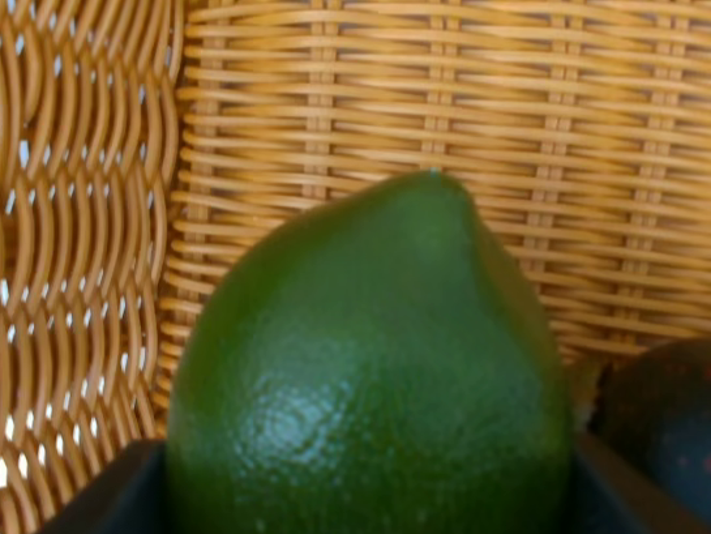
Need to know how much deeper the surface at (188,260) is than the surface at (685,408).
0.06 m
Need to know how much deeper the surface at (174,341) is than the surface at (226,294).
0.08 m
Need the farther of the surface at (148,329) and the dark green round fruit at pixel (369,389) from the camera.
the surface at (148,329)
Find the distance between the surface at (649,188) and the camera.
0.17 m
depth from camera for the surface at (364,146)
0.18 m
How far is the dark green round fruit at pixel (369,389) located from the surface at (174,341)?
0.11 m
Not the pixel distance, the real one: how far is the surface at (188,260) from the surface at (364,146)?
0.05 m
